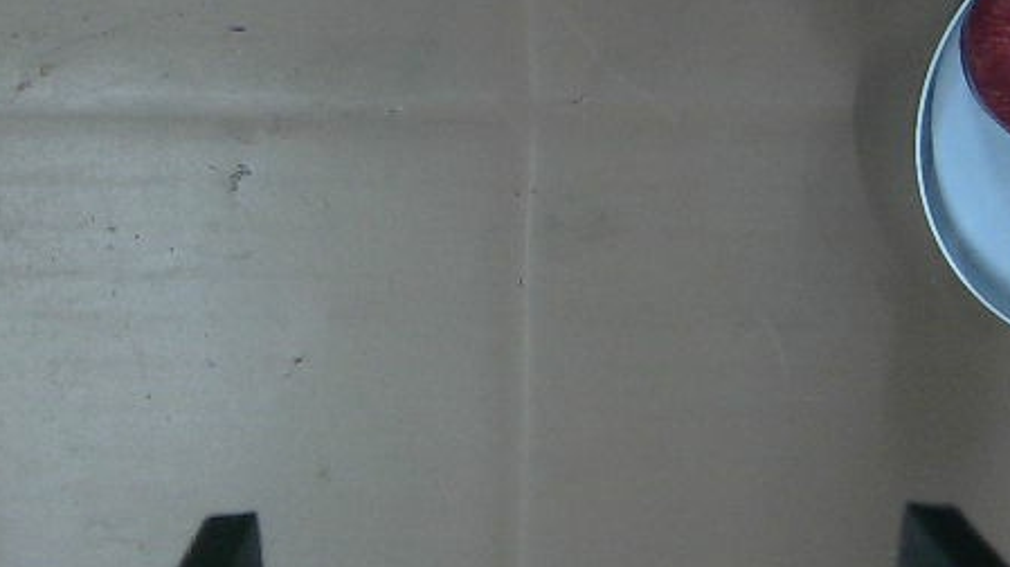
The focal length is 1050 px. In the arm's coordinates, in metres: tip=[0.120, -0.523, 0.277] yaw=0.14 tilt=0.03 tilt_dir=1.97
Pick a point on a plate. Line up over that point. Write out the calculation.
Plate: at (979, 178)
Where the gripper would land: (533, 244)
Offset right in the image: about 0.180 m
Offset up in the image: about 0.025 m
Image right, in the arm's axes = (cos(yaw), sin(yaw)) = (cos(0.14), sin(0.14)) = (0.990, 0.140)
Image up, in the arm's axes = (-sin(yaw), cos(yaw)) = (-0.140, 0.990)
Move = offset right * image right + offset up * image up = 0.180 * (0.990, 0.140) + 0.025 * (-0.140, 0.990) = (0.175, 0.050) m
Goal = tip + move = (0.120, -0.523) + (0.175, 0.050) = (0.295, -0.473) m
Length of the move = sqrt(0.175^2 + 0.050^2) = 0.182 m
Lined up before the move (within 0.02 m)? 0.182 >= 0.02, so no
